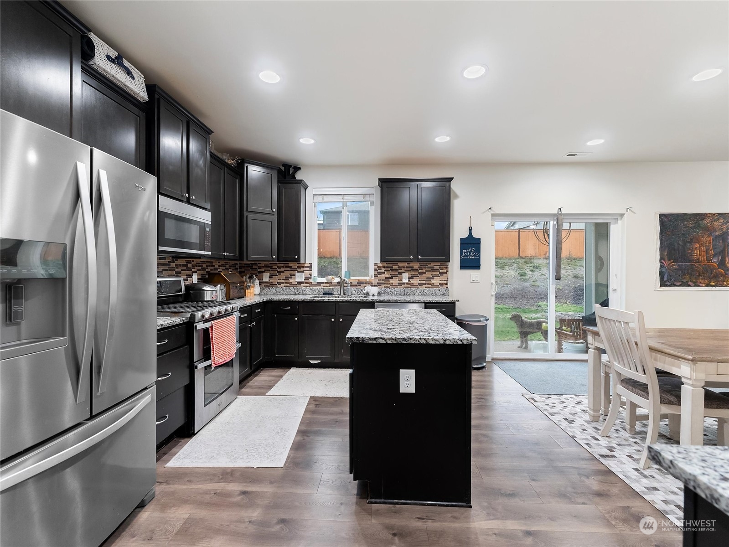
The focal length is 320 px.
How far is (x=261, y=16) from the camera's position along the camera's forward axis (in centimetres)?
183

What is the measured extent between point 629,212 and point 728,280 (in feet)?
5.10

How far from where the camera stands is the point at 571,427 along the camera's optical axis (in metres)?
2.52

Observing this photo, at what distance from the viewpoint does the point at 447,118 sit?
307 cm

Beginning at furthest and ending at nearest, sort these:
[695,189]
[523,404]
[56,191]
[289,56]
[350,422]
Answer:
[695,189], [523,404], [289,56], [350,422], [56,191]

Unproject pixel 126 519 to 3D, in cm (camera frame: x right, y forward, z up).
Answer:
(-119, 157, -123)

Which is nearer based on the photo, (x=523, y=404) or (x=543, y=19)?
(x=543, y=19)

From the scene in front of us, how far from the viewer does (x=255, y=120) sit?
3.14 meters

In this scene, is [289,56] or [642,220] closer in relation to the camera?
[289,56]

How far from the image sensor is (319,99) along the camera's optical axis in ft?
9.01

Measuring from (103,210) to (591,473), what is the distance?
298cm

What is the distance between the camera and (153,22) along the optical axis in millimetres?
1882

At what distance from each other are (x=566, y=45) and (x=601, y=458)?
272 cm

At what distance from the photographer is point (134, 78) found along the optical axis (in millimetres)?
2143

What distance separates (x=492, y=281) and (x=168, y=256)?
4.04 meters

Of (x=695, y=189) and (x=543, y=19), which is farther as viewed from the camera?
(x=695, y=189)

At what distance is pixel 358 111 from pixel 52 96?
2.15 m

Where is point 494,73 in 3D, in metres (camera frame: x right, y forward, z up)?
(0.97, 2.34, 1.48)

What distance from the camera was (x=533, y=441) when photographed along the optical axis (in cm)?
232

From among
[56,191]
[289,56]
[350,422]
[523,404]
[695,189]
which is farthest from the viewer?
[695,189]

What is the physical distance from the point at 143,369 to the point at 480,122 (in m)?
3.41

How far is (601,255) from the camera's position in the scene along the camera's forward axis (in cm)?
456

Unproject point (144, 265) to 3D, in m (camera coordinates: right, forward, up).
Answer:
(-1.14, 1.64, 0.04)
